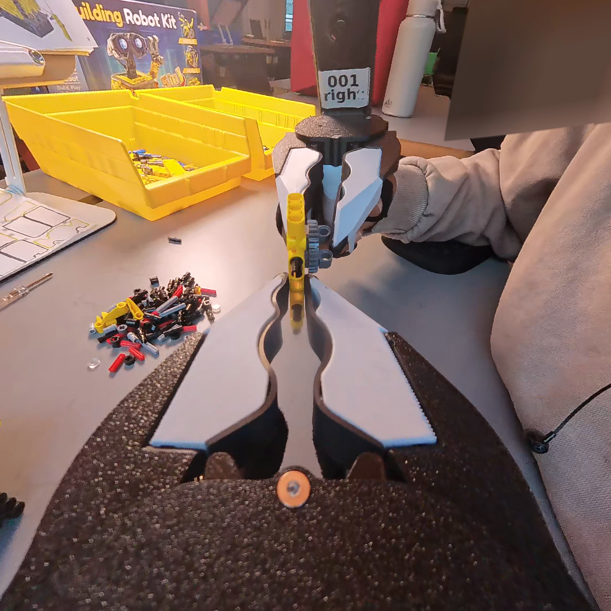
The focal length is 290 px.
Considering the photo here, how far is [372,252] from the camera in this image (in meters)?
0.385

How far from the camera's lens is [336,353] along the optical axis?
8.9 cm

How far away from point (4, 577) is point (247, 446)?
175mm

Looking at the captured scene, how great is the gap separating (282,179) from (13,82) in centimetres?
31.4

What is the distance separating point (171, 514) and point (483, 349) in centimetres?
29.7

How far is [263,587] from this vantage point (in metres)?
0.041

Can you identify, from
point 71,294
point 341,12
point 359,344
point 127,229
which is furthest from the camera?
point 127,229

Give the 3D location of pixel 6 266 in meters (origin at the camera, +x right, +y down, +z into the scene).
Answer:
(-0.304, -0.040, 0.287)

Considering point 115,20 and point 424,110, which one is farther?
point 424,110

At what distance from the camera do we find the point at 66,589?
4.0 centimetres

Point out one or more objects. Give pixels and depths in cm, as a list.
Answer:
- grey table [219, 248]: 36.1 cm
- upright yellow beam [296, 225]: 11.7 cm

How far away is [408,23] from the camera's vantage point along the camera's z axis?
28.20 inches

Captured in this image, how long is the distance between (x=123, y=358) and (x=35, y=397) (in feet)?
0.188

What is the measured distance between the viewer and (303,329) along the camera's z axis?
271mm

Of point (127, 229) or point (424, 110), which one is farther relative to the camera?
point (424, 110)

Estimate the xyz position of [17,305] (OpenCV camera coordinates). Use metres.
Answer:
(-0.264, 0.000, 0.259)

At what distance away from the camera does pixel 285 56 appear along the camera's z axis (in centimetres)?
354.0

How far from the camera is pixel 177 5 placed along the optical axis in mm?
562
